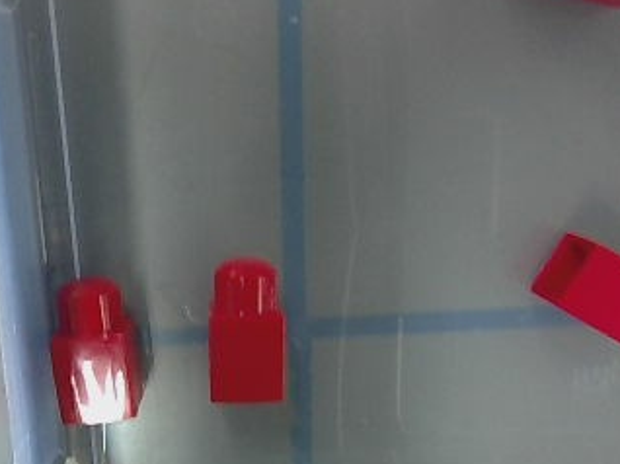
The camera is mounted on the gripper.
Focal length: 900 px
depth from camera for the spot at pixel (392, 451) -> 0.415 m
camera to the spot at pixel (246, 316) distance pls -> 0.359 m
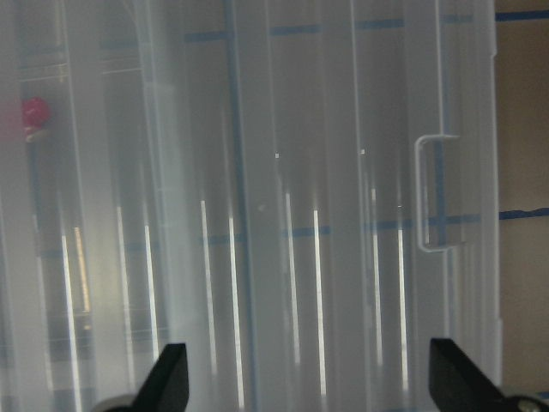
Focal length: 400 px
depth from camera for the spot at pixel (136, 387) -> 0.482 m
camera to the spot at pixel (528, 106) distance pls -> 0.486 m
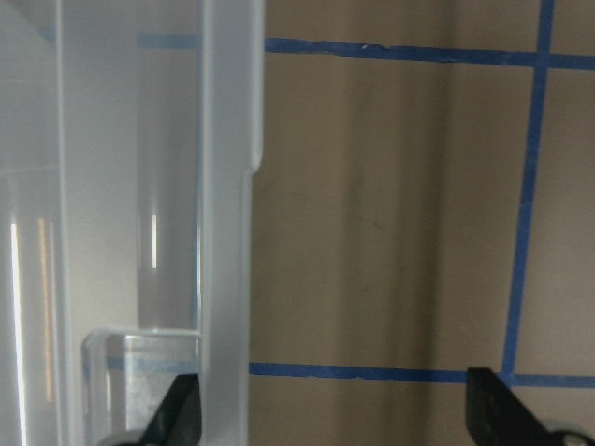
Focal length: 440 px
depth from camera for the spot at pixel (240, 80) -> 0.152 m
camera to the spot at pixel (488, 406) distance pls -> 0.127 m
